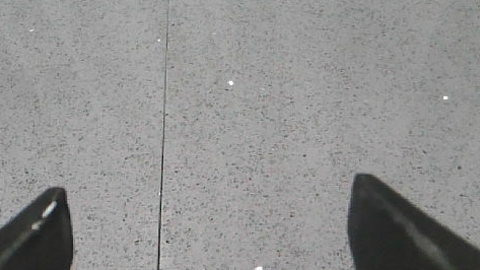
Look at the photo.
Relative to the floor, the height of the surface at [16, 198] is 0 centimeters.
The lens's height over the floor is 36 centimeters.
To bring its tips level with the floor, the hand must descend 25 centimeters.
